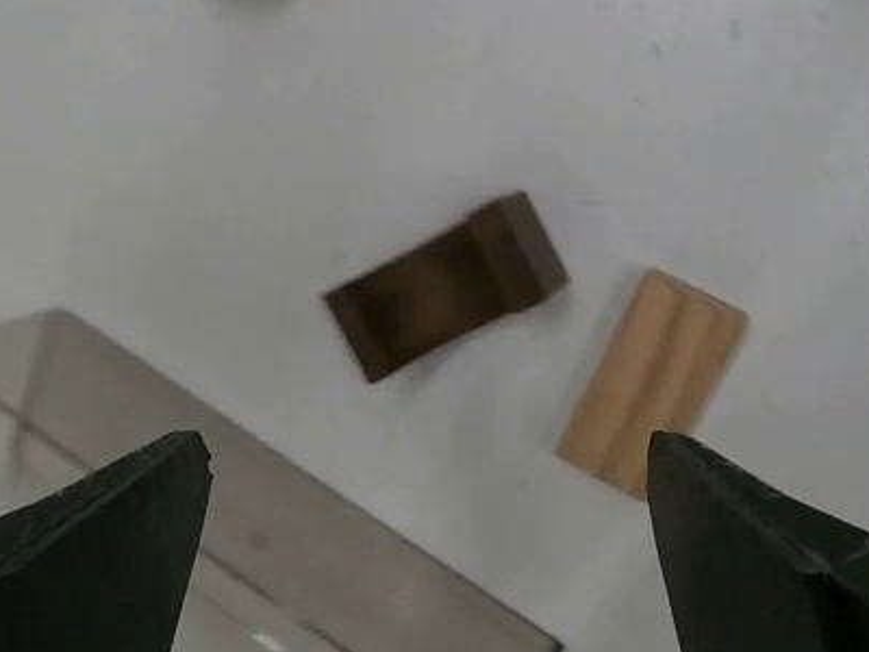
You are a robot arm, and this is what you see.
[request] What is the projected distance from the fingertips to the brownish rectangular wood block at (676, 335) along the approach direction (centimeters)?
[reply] 6.4cm along the approach axis.
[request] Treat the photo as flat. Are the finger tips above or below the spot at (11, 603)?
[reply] The finger tips appear above the spot at (11, 603) in the photo.
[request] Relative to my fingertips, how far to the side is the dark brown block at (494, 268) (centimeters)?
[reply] Probably 1.7cm to the right.
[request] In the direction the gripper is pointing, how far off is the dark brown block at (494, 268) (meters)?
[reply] Roughly 0.076m ahead of the tips.
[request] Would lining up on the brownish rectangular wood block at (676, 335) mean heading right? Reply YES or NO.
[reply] YES.
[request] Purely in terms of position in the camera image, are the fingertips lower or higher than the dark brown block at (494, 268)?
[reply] In the camera image, the fingertips appear lower than the dark brown block at (494, 268).
